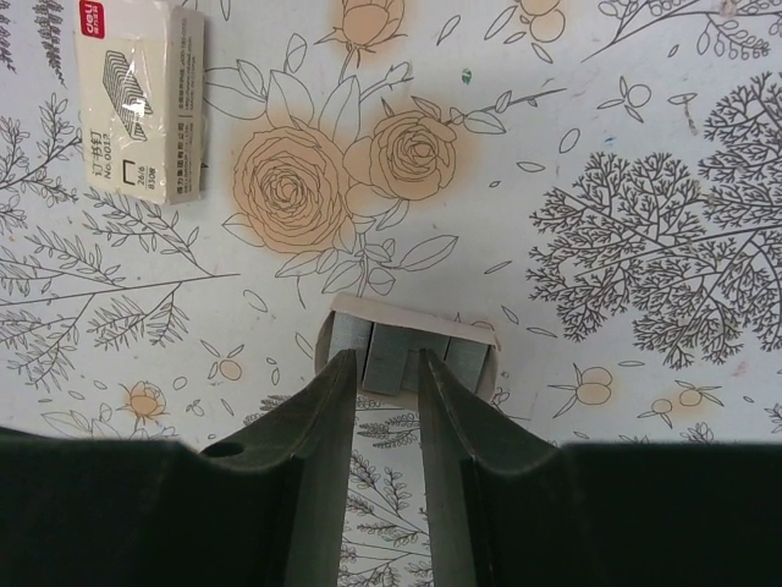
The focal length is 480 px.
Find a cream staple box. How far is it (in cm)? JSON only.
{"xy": [139, 48], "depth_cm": 12.7}
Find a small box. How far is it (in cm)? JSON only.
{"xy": [359, 314], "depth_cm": 15.4}
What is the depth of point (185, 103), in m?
0.138
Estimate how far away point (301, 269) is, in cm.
16.4
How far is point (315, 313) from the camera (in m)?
0.170
